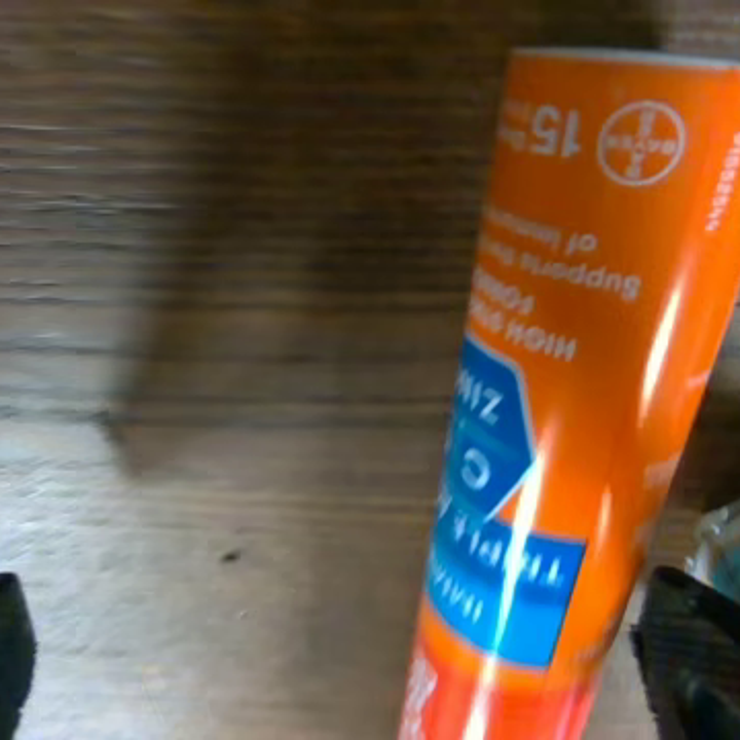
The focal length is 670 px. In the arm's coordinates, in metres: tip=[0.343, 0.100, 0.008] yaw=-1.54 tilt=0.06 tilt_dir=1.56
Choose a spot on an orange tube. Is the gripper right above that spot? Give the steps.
Orange tube: at (642, 142)
Where the gripper would land: (345, 517)
Error right in the picture: about 0.026 m
Error up in the picture: about 0.065 m
Picture right, in the arm's axes = (cos(yaw), sin(yaw)) = (cos(-1.54), sin(-1.54)) = (0.031, -1.000)
Picture up, in the arm's axes = (-sin(yaw), cos(yaw)) = (1.000, 0.031)
Move = error right * picture right + error up * picture up = 0.026 * (0.031, -1.000) + 0.065 * (1.000, 0.031) = (0.066, -0.024) m
Goal = tip + move = (0.343, 0.100) + (0.066, -0.024) = (0.409, 0.076) m
Distance to move = sqrt(0.066^2 + (-0.024)^2) = 0.070 m
Lined up (within 0.02 m)? 0.070 >= 0.02, so no
